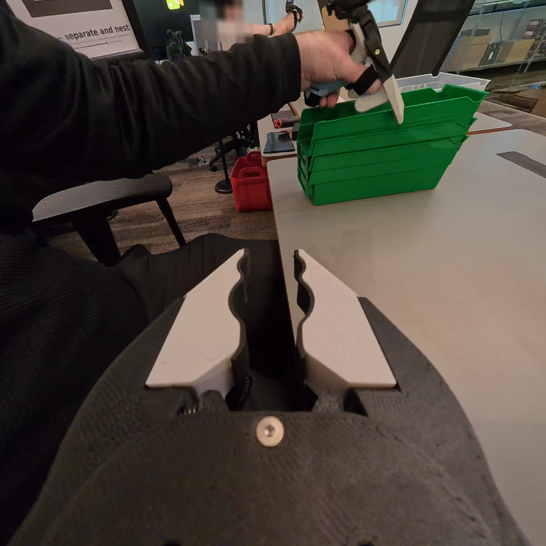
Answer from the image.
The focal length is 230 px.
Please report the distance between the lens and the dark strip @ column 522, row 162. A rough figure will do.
About 54 centimeters.

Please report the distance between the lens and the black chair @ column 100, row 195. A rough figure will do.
About 40 centimeters.

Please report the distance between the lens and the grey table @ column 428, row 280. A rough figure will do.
About 33 centimeters.

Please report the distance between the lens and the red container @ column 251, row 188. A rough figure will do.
About 158 centimeters.

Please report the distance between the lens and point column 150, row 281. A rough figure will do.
About 35 centimeters.

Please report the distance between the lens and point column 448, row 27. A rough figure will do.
About 114 centimeters.

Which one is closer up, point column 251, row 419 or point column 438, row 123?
Point column 251, row 419.

